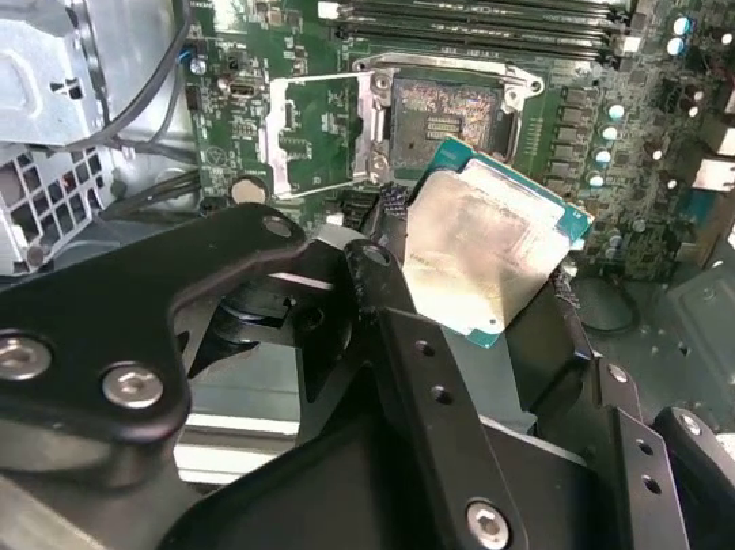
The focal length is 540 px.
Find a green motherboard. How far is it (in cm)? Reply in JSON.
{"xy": [330, 76], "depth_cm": 27.0}
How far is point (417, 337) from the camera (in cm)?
8.9
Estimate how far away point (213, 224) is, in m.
0.094
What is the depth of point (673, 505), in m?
0.082
